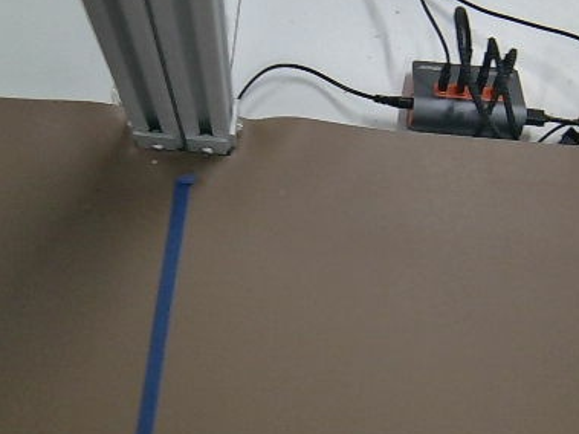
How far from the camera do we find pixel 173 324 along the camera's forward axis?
17.58 inches

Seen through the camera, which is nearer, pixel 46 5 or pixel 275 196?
pixel 275 196

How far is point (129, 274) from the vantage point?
1.499 ft

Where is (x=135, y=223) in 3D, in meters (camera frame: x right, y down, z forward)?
(-0.101, 0.005, 0.467)

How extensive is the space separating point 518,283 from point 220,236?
0.20 meters

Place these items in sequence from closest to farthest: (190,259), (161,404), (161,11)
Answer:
(161,11) < (161,404) < (190,259)

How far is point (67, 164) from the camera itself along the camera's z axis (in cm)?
48.0

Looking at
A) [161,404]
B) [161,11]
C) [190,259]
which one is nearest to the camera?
[161,11]

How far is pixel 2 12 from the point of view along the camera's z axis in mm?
637

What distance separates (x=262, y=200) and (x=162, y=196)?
2.59 inches

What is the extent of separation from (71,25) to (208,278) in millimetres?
306

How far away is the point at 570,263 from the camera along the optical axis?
0.46m

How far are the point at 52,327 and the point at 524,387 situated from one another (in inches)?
11.82

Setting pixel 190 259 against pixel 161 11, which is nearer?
pixel 161 11

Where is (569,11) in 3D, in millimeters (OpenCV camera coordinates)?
(255, -187, 645)

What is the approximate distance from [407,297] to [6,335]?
25.4 centimetres

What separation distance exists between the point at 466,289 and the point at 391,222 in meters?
0.07

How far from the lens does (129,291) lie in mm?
453

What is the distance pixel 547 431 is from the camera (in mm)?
428

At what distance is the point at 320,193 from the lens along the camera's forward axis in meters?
0.47

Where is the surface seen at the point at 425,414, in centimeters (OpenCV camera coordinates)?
(8.5, 12.3, 43.0)

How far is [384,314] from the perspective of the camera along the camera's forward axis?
45.0 centimetres

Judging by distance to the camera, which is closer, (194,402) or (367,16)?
(194,402)
